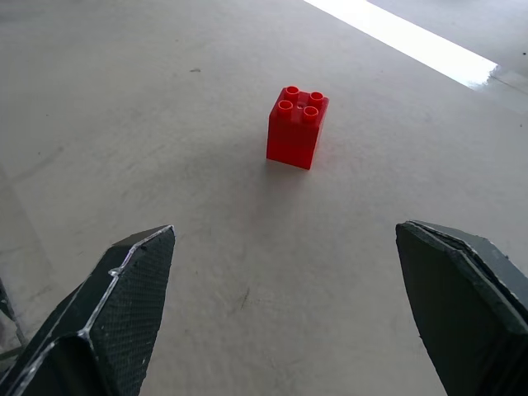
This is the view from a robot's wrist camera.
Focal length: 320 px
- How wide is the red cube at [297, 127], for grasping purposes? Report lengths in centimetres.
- 3.1 centimetres
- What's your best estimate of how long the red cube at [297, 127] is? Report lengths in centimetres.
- 4.7 centimetres
